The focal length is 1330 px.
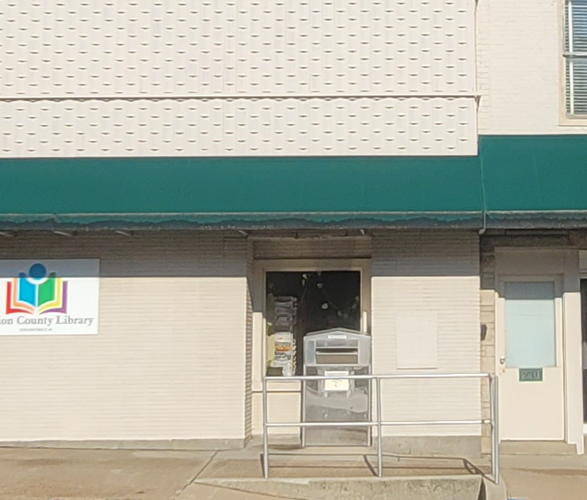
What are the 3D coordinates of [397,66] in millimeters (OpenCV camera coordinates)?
(1203, -2110, 15148)

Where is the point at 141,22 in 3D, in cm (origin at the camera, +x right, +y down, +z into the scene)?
(-177, -264, 1527)

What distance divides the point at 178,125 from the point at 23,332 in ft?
9.65

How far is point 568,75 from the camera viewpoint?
15599 mm

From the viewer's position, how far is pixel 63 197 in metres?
14.6

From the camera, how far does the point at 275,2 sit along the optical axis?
1526 centimetres

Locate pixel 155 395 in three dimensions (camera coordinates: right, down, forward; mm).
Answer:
(-1557, 1634, 15302)

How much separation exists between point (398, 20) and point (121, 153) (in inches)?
140

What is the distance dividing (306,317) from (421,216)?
255 cm

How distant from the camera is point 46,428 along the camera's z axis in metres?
15.3

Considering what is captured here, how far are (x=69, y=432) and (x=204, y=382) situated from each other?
162cm

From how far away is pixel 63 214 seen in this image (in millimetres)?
14350

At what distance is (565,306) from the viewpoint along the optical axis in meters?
15.6

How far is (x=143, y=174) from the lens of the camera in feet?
48.6

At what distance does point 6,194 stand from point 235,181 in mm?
2514

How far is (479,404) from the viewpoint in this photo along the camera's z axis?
1510cm

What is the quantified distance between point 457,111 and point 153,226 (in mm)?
3721

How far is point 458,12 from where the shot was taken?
598 inches
